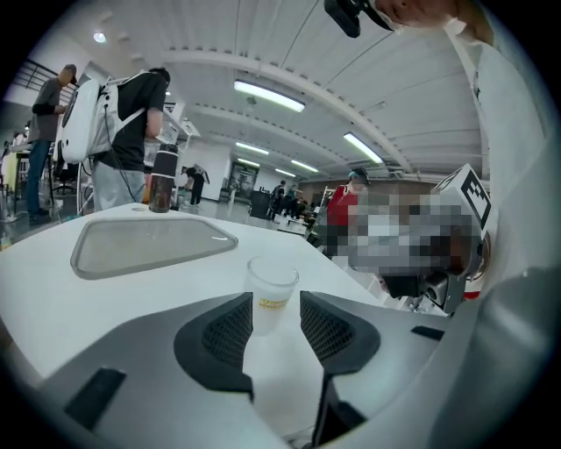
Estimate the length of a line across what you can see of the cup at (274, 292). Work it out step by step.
Physical span ≈ 7.1 cm
Endpoints: (271, 256), (277, 320)
Span in the image = √((277 - 271)² + (320 - 256)²) = 64 px
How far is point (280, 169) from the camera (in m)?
4.784
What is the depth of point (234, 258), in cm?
28.8
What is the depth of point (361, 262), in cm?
12.4
